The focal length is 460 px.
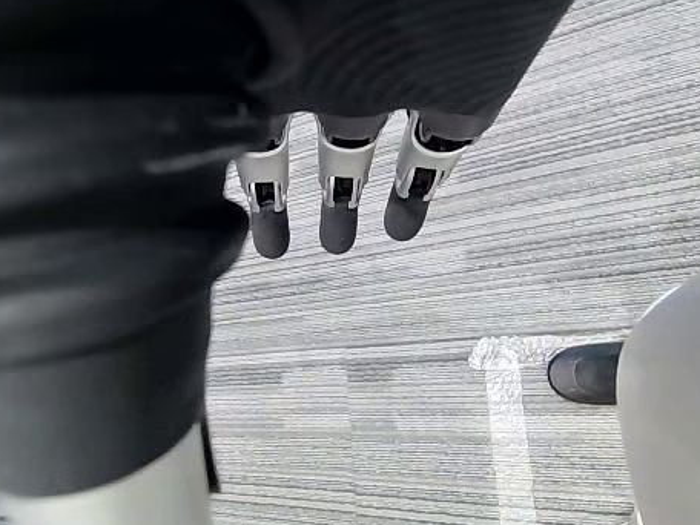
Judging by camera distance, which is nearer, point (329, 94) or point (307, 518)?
point (329, 94)

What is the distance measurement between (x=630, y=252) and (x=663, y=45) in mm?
227

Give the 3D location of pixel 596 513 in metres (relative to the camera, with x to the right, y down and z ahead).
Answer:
(0.258, 0.265, 0.505)

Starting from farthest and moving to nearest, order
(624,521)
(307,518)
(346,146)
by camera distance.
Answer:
1. (307,518)
2. (624,521)
3. (346,146)

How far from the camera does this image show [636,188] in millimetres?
523

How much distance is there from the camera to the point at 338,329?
2.120 ft

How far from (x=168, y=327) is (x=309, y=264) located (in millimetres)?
622

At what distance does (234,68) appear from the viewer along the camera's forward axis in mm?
51

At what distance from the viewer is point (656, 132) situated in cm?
52.1

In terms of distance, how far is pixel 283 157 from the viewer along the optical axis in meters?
0.13

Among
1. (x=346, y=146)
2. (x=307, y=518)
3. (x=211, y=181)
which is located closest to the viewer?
(x=211, y=181)

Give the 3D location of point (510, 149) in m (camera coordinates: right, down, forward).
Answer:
(0.191, -0.135, 0.576)

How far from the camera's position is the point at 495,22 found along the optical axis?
6.5cm

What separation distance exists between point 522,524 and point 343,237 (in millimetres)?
500

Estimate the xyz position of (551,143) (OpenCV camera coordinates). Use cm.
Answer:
(23.2, -13.7, 56.0)

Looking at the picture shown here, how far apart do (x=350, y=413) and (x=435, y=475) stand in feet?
0.42

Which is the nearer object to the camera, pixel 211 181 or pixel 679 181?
pixel 211 181

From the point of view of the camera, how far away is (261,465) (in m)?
0.68

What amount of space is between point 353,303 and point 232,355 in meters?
0.23

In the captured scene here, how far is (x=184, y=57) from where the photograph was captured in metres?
0.04

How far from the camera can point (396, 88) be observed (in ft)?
0.25

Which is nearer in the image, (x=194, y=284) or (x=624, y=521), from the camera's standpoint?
(x=194, y=284)
